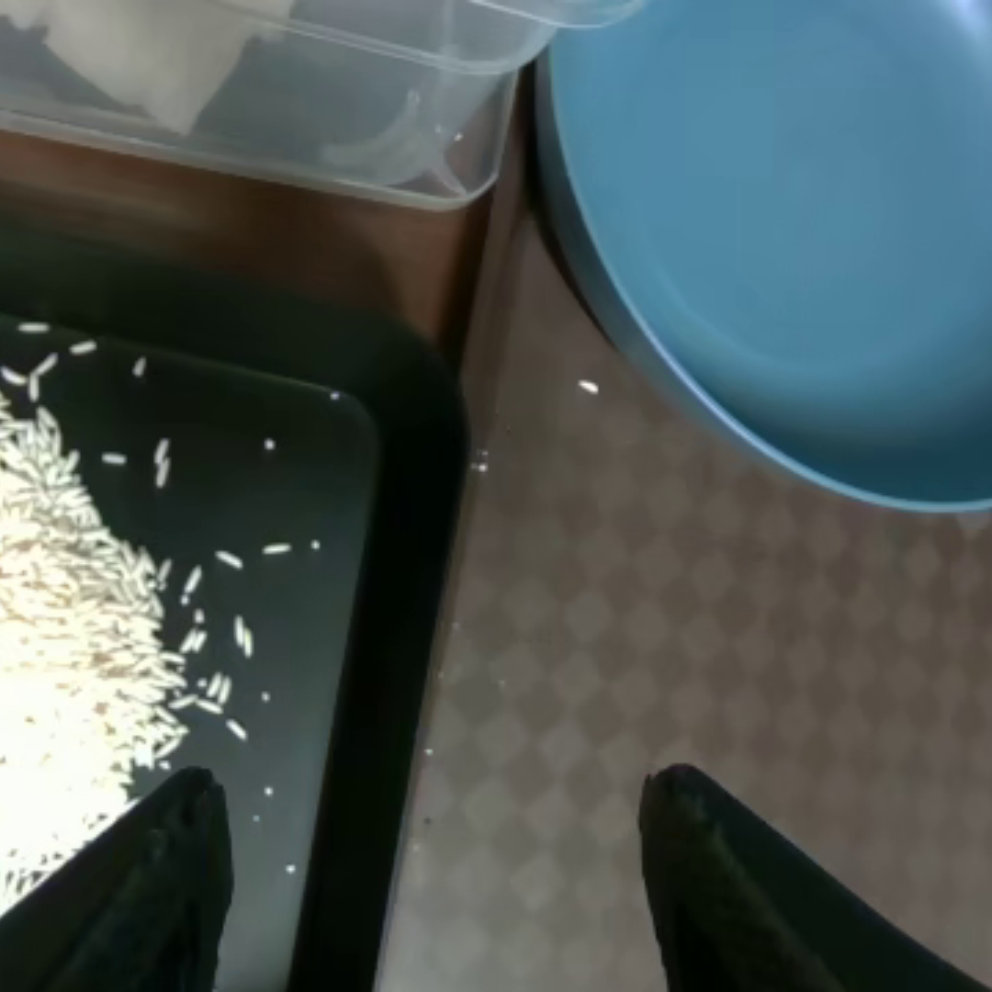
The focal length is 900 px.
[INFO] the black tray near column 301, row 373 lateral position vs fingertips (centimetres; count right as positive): -3
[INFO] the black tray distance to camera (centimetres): 22
